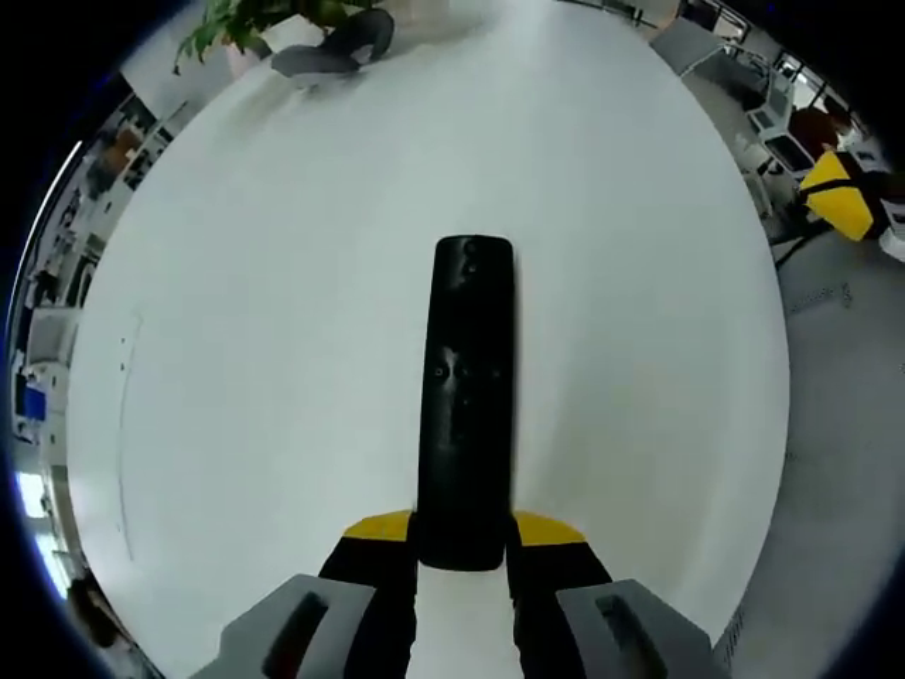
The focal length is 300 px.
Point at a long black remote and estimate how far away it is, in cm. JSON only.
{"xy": [463, 515], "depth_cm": 10.5}
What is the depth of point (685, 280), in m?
0.142
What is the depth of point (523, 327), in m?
0.141
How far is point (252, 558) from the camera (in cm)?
12.2
